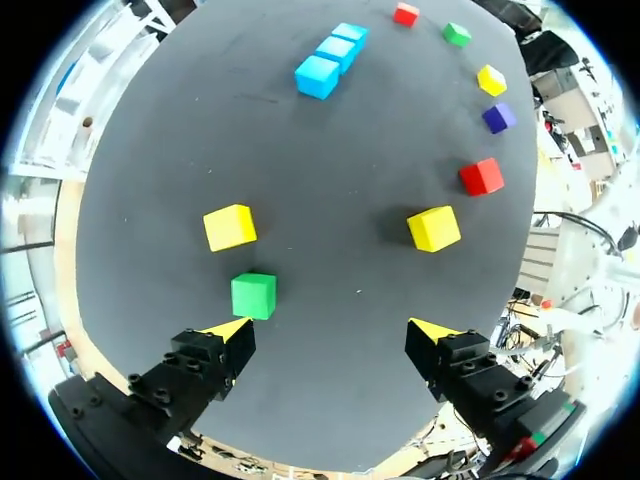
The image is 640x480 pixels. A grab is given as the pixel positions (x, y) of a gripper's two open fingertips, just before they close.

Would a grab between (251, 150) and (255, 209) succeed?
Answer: No

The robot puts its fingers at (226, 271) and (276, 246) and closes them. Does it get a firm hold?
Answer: No

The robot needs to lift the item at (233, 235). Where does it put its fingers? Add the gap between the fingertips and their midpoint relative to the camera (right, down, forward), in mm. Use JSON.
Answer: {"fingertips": [[204, 235], [267, 221]], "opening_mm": 62, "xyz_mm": [-82, -13, 167]}

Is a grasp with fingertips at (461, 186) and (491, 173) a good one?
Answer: Yes

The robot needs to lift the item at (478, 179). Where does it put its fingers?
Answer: [[463, 144], [488, 214]]

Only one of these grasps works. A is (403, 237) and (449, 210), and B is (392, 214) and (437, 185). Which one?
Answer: A

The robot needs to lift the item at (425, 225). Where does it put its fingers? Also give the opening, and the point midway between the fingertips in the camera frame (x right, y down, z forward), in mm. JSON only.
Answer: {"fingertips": [[395, 248], [462, 226]], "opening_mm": 76, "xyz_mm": [92, -7, 174]}

